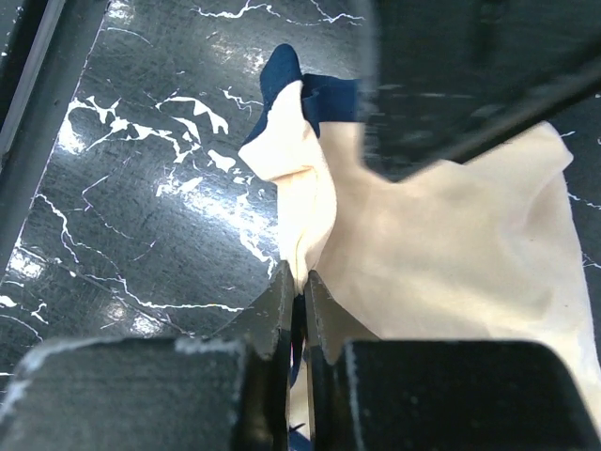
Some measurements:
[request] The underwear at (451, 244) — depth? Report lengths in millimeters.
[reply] 155 mm
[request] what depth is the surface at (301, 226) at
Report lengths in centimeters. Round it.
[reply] 13 cm
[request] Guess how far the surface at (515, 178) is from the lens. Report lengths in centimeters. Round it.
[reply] 15 cm
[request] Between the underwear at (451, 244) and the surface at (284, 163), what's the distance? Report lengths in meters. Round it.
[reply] 0.08 m
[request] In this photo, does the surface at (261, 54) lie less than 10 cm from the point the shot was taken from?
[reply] No
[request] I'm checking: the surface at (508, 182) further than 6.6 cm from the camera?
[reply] Yes
